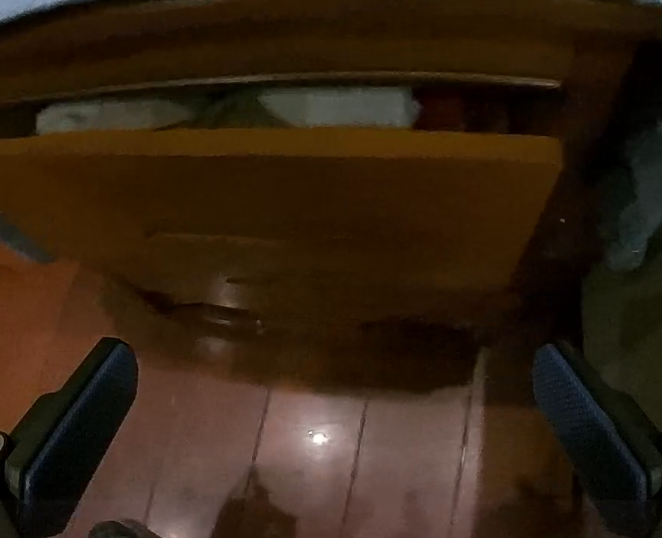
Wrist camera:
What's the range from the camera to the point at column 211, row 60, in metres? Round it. 0.20 metres
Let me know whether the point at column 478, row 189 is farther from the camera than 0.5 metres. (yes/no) No
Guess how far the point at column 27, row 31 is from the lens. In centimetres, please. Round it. 14 centimetres
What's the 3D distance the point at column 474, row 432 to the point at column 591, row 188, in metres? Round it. 0.34 metres
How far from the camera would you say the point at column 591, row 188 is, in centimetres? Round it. 25 centimetres
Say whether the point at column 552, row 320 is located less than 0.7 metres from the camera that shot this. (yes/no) Yes
